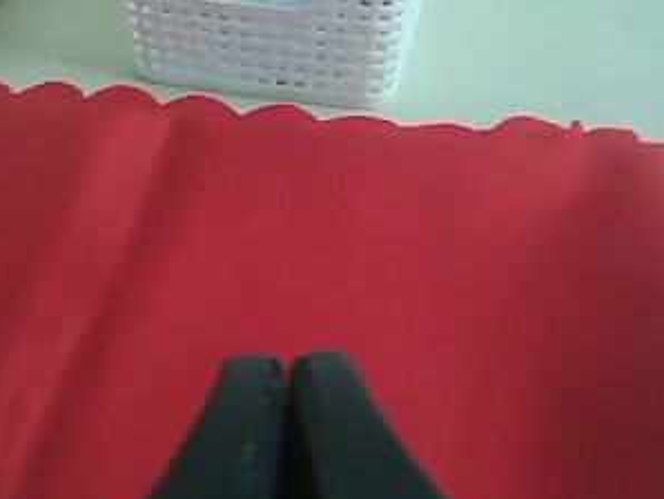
The camera is separated from the red cloth at (123, 286) by 39.5 cm.
From the lens, the spot at pixel (547, 411) is about 36.0 cm away.
The camera is separated from the spot at pixel (558, 219) by 43.1 cm.
From the camera's viewpoint, the closer of the spot at pixel (177, 433) and the spot at pixel (480, 5) is the spot at pixel (177, 433).
Measured from the camera, the spot at pixel (451, 486) is 33.6 cm away.
